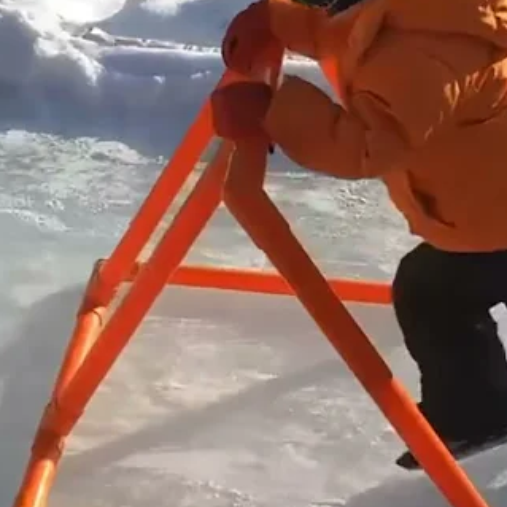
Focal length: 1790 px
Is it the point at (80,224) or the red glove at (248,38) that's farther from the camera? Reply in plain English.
That's the point at (80,224).
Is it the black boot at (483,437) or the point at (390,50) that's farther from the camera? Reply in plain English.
That's the black boot at (483,437).
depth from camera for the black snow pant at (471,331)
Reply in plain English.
Estimated at 2.47 m.
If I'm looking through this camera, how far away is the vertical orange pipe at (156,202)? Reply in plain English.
About 2.66 m from the camera.
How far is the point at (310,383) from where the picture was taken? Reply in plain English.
Maybe 2.73 m.
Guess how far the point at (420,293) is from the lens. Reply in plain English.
About 2.48 m from the camera.
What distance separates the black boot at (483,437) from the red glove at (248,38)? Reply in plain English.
Approximately 0.65 m.
